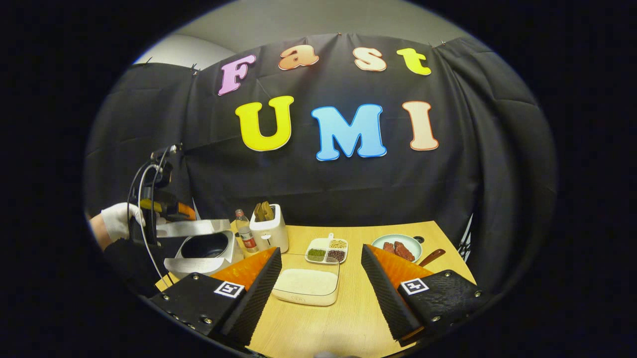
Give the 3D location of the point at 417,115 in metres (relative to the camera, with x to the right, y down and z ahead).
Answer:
(0.517, -0.404, 0.660)

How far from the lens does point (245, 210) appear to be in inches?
35.83

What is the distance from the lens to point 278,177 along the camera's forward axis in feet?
2.737

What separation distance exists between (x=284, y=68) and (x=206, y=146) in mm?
728

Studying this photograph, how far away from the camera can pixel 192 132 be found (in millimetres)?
800

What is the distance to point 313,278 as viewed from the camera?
42.5 cm

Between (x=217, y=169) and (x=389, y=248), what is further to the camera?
(x=217, y=169)

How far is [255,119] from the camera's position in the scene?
755mm

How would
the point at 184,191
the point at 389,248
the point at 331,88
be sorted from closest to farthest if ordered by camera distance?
1. the point at 389,248
2. the point at 331,88
3. the point at 184,191

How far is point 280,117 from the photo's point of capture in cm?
74.1

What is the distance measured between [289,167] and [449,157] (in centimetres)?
88.9

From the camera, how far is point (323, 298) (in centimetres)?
28.9

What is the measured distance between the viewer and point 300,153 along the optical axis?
78.9cm

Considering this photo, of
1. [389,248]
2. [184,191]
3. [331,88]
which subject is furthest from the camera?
[184,191]

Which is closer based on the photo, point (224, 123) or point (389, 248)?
point (389, 248)

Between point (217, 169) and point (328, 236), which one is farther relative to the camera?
point (217, 169)

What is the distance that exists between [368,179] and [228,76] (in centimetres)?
116.4

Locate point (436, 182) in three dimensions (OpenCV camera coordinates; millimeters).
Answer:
(637, -6, 712)

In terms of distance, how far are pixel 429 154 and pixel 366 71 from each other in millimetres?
607

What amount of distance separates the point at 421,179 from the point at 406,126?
32.3 centimetres

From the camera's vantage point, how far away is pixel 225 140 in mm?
814

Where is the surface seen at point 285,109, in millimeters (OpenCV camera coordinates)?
(-175, -430, 728)

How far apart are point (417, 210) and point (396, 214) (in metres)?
0.133
